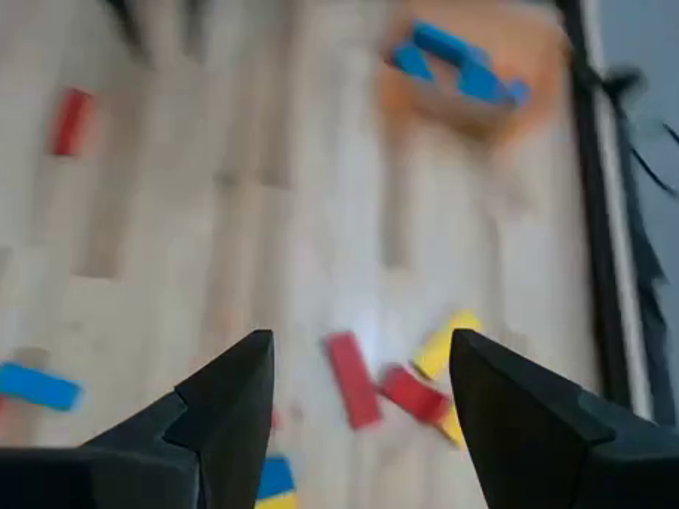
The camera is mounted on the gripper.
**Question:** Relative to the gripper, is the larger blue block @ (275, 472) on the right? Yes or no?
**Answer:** No.

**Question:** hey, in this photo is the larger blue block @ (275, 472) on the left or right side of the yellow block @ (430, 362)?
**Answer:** left

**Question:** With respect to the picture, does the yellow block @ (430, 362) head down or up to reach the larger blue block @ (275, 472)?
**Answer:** down

